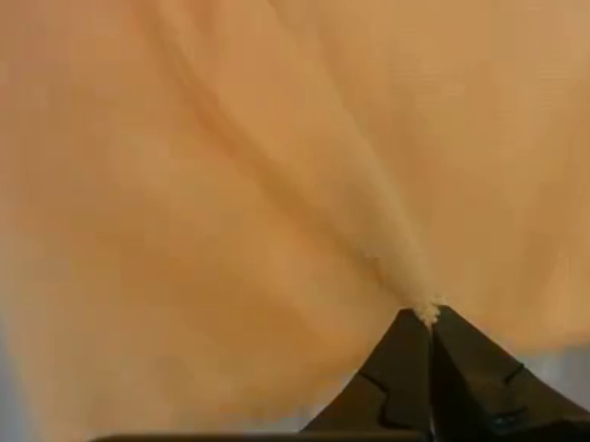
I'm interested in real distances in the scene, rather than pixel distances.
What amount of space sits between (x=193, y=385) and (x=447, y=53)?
132 millimetres

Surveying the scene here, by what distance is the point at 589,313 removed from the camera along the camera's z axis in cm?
15.9

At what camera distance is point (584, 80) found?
0.158 meters

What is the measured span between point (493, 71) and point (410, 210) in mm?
54

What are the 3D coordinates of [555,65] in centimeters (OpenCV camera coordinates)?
(8.7, -5.3, 15.8)

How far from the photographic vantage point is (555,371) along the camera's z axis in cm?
16.4

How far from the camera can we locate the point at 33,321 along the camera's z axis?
158 mm

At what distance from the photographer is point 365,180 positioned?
6.11 inches

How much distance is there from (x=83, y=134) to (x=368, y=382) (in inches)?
4.74

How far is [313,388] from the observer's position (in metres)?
0.157

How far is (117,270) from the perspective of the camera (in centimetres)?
15.6

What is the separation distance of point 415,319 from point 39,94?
0.125 meters

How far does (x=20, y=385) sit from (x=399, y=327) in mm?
125

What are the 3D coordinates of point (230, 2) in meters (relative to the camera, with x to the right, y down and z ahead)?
(-0.018, -0.065, 0.155)

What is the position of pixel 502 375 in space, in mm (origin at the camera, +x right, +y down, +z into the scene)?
(30, 22, 68)

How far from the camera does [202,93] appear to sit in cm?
15.3

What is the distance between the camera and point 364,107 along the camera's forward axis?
6.15 inches
